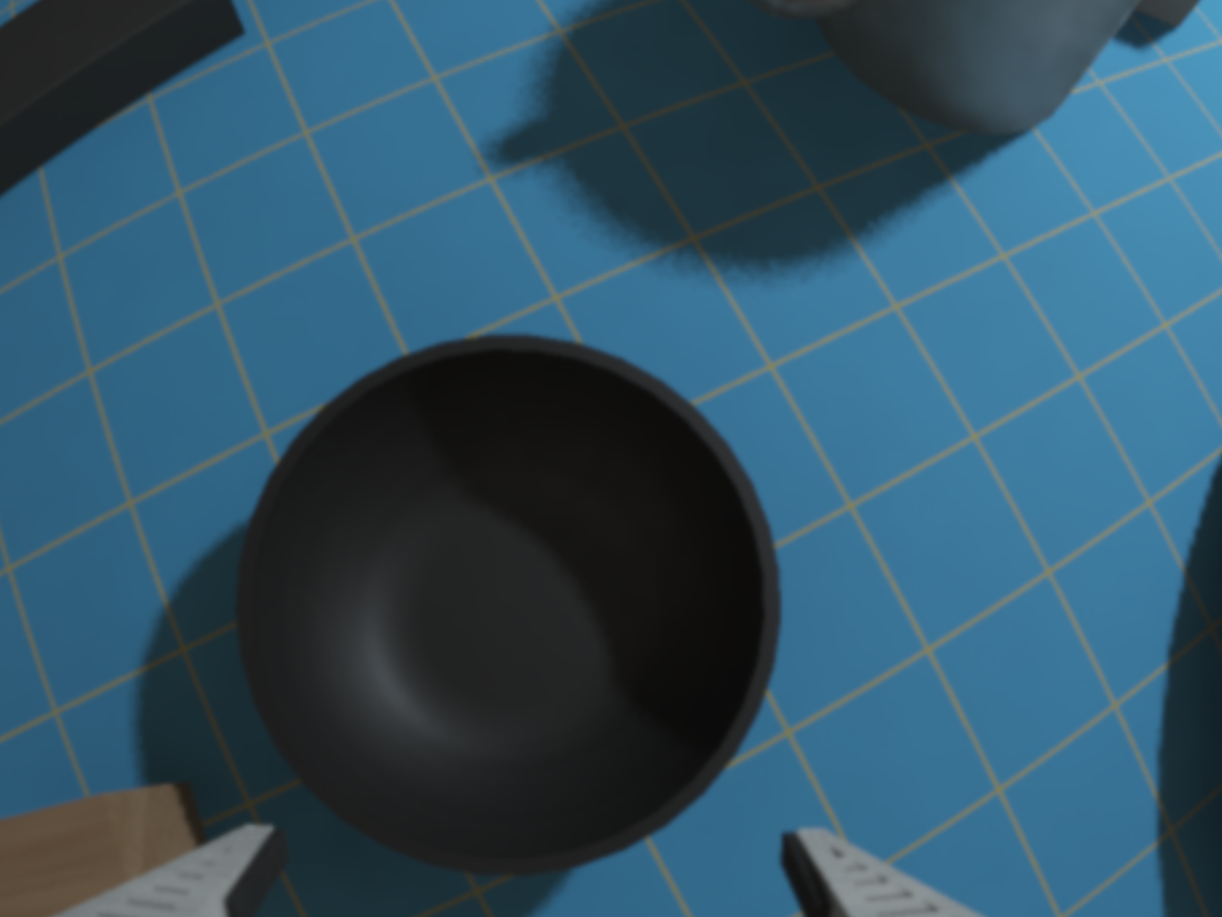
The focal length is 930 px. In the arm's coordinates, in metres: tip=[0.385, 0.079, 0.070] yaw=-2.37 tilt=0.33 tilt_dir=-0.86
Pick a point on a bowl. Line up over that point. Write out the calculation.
Bowl: at (509, 604)
Where the gripper would land: (538, 818)
Gap right in the picture ≈ -0.006 m
Gap up in the picture ≈ 0.041 m
Picture right, in the arm's axes = (cos(yaw), sin(yaw)) = (cos(-2.37), sin(-2.37)) = (-0.717, -0.697)
Picture up, in the arm's axes = (-sin(yaw), cos(yaw)) = (0.697, -0.717)
Move = gap right × picture right + gap up × picture up = -0.006 × (-0.717, -0.697) + 0.041 × (0.697, -0.717) = (0.033, -0.025) m
Goal = tip + move = (0.385, 0.079) + (0.033, -0.025) = (0.418, 0.054) m
Distance to move = √(0.033² + (-0.025)²) = 0.041 m
Lined up already (within 0.02 m)? 0.041 ≥ 0.02, so no
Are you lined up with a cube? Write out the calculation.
Cube: at (66, 861)
Where the gripper would land: (538, 818)
Gap right in the picture ≈ -0.081 m
Gap up in the picture ≈ -0.010 m
Picture right, in the arm's axes = (cos(yaw), sin(yaw)) = (cos(-2.37), sin(-2.37)) = (-0.717, -0.697)
Picture up, in the arm's axes = (-sin(yaw), cos(yaw)) = (0.697, -0.717)
Move = gap right × picture right + gap up × picture up = -0.081 × (-0.717, -0.697) + (-0.010) × (0.697, -0.717) = (0.051, 0.064) m
Goal = tip + move = (0.385, 0.079) + (0.051, 0.064) = (0.436, 0.143) m
Distance to move = √(0.051² + 0.064²) = 0.082 m
Lined up (within 0.02 m)? 0.082 ≥ 0.02, so no
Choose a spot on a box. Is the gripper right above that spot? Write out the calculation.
Box: at (66, 66)
Where the gripper would land: (538, 818)
Gap right in the picture ≈ -0.122 m
Gap up in the picture ≈ 0.170 m
Picture right, in the arm's axes = (cos(yaw), sin(yaw)) = (cos(-2.37), sin(-2.37)) = (-0.717, -0.697)
Picture up, in the arm's axes = (-sin(yaw), cos(yaw)) = (0.697, -0.717)
Move = gap right × picture right + gap up × picture up = -0.122 × (-0.717, -0.697) + 0.170 × (0.697, -0.717) = (0.206, -0.037) m
Goal = tip + move = (0.385, 0.079) + (0.206, -0.037) = (0.591, 0.042) m
Distance to move = √(0.206² + (-0.037)²) = 0.209 m
Lined up (within 0.02 m)? 0.209 ≥ 0.02, so no
